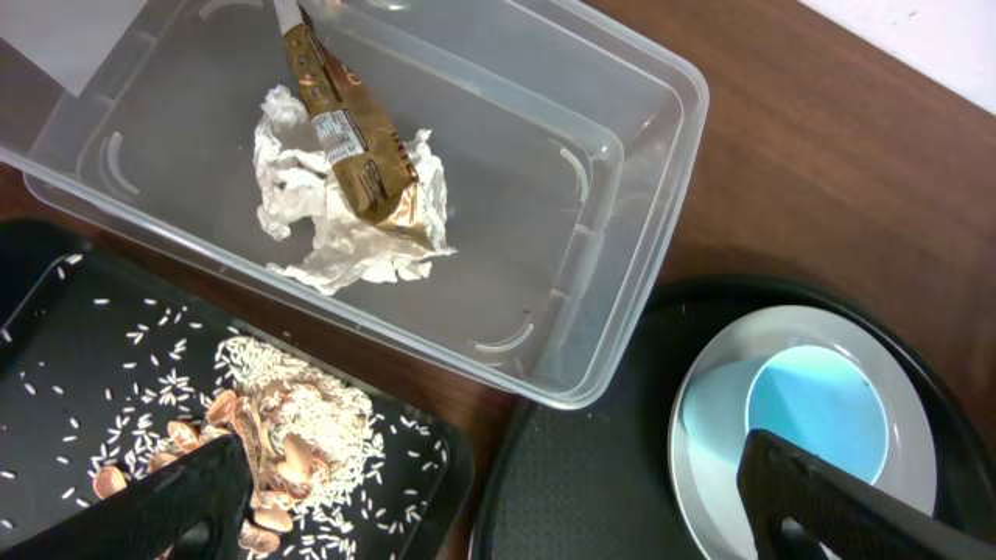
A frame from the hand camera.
How far left or right, up or down, and forward or back must the fingertips move to reach the shallow black tray located at 579,504 (cm)? Answer in a sentence.
To touch the shallow black tray located at 579,504, the robot must shift its gripper 4.9 cm right, 18.5 cm down and 14.5 cm forward.
Are the jaws nearer the blue cup located at 800,394 or the white tissue located at 358,251? Answer in a sentence.
The jaws are nearer to one of the blue cup located at 800,394 and the white tissue located at 358,251, namely the white tissue.
